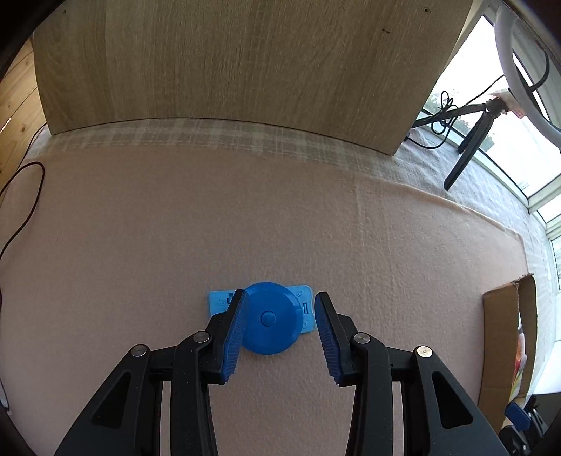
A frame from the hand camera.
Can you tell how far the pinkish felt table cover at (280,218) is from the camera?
Depth: 0.184 m.

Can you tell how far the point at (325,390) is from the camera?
Depth: 0.139 m.

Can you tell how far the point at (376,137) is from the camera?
Depth: 0.231 m.

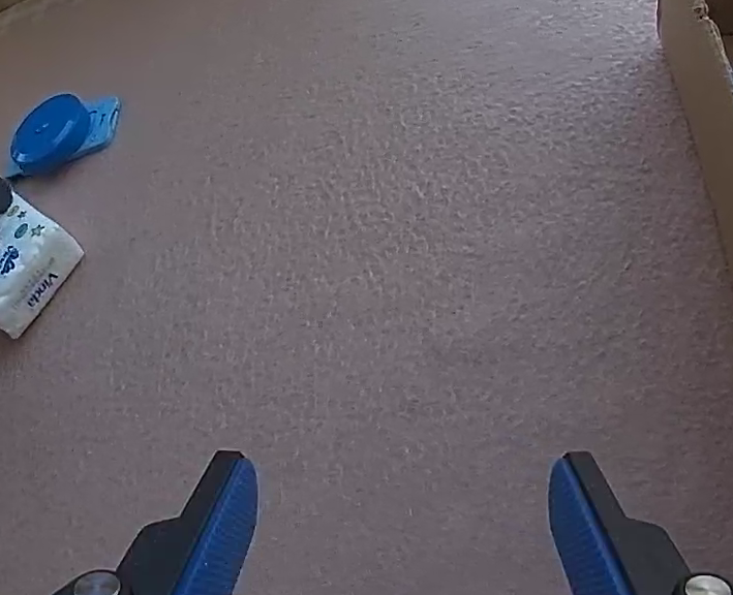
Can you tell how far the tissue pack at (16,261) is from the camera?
Depth: 0.261 m.

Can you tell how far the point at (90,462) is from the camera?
Depth: 0.230 m.

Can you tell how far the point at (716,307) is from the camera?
Depth: 0.185 m.

